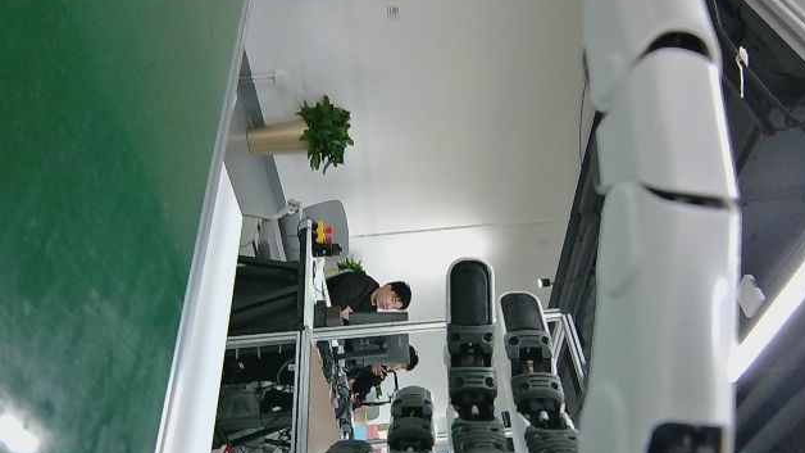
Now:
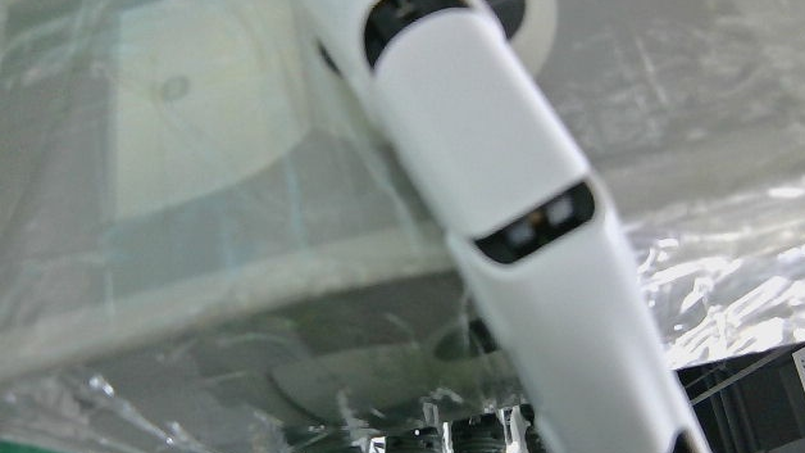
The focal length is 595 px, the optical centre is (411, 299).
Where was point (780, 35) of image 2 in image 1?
out of view
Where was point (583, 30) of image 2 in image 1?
out of view
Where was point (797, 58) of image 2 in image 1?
out of view
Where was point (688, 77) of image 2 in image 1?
out of view
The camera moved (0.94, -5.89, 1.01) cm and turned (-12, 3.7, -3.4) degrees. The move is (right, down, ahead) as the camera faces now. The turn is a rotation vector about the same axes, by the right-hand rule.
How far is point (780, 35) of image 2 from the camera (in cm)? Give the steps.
Same point in image 1: out of view, so can't triangulate
Depth ~ 9.2 cm
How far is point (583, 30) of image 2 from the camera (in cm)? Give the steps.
Same point in image 1: out of view, so can't triangulate
Depth ~ 9.8 cm
